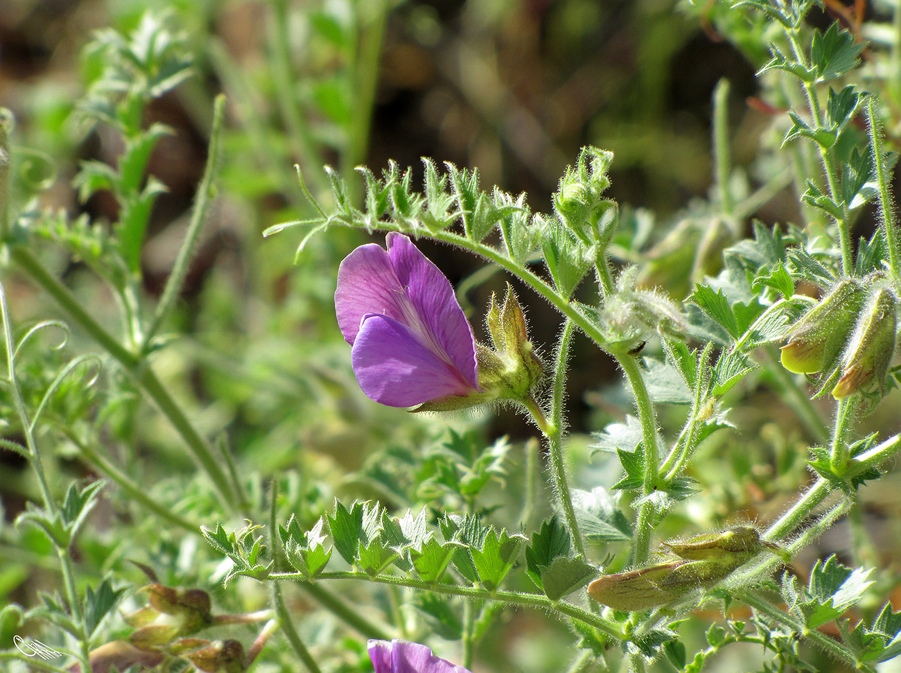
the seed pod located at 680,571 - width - 0.6 cm
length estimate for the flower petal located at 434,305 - 2.0 cm
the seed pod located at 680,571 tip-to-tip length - 2.0 cm
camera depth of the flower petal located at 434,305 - 15.0 cm
